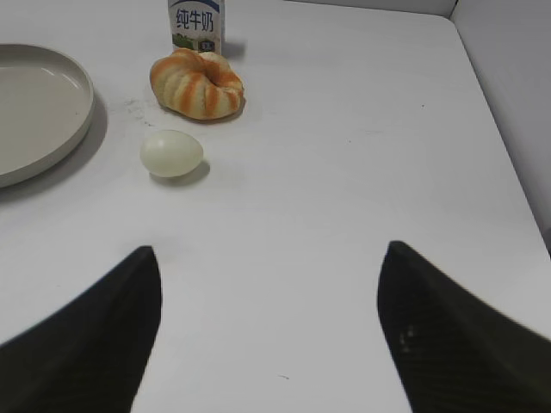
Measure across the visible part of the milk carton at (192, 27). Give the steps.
Physical size ≈ 6.3 cm
Opposite edges: (170, 27), (224, 27)
Apparent size = 224 - 170 = 54 px
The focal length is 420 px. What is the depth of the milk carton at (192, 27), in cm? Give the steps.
Distance from the camera = focal length × physical size / apparent size = 420 × 6.3 / 54 = 49.0 cm
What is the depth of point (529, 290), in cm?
37.3
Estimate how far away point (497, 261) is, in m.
0.391
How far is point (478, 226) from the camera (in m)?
0.417
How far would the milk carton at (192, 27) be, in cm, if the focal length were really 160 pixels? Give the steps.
Distance from the camera = focal length × physical size / apparent size = 160 × 6.3 / 54 = 18.7 cm
